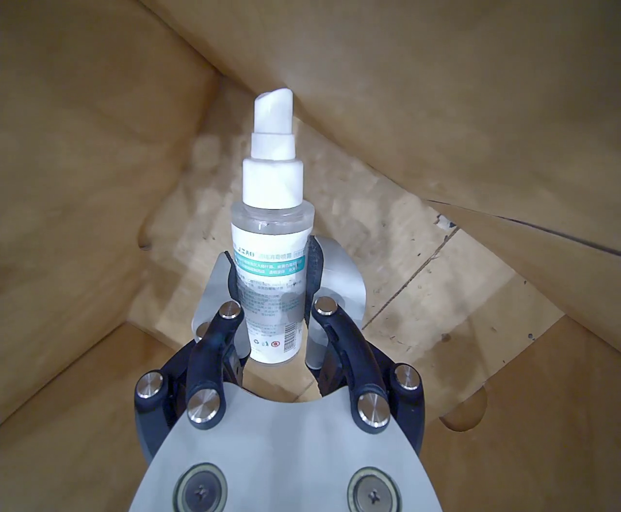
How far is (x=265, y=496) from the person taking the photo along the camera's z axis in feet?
0.23

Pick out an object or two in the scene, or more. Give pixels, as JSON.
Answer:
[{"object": "clear spray bottle", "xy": [272, 237]}, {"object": "box floor", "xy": [436, 311]}]

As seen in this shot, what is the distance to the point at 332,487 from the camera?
0.231ft
